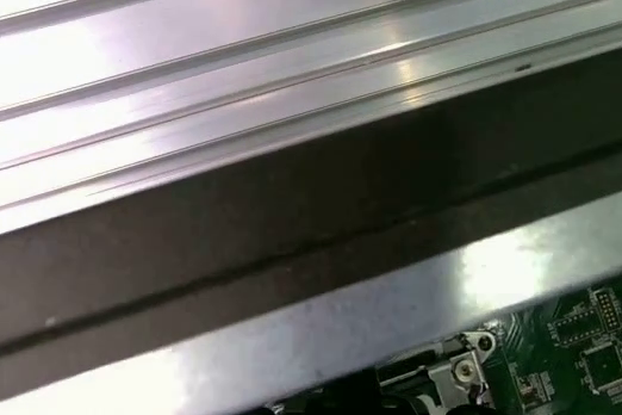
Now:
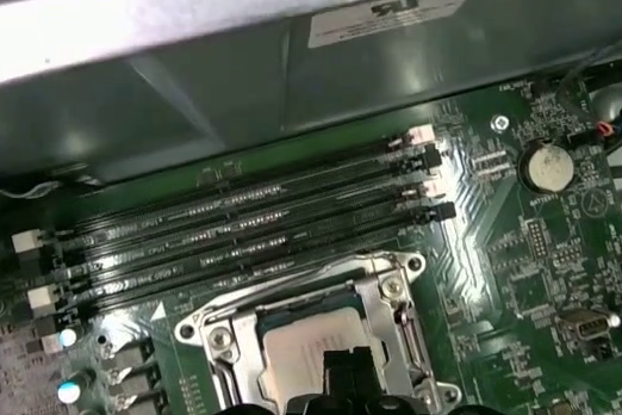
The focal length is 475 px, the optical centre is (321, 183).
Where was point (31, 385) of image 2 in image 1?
out of view
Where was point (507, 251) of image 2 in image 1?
[577, 323]
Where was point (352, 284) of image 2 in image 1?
[424, 369]
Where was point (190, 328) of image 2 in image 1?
out of view
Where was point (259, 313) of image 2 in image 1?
hidden
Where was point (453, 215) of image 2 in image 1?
hidden
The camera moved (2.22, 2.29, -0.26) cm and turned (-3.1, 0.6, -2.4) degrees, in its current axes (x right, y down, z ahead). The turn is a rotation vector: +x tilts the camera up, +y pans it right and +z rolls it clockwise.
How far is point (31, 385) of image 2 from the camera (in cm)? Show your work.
In image 1: out of view, so can't triangulate
Depth by eye ≈ 17.7 cm
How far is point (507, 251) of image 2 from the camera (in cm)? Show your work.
In image 1: (577, 323)
Lens distortion: small
With the camera's turn undone = (577, 323) rotated by (3.1, -0.6, 2.4) degrees = (561, 305)
Parallax in x = 561 - 507 = 54 px
Pixels from centre = 561 - 321 = 240 px
Depth = (focal length × move right - pixels from centre × move ahead) / parallax = (475 × 2.22 - 240 × (-0.26)) / 54 = (1054.5 - (-62.4)) / 54 = 1116.9 / 54 = 20.7 cm
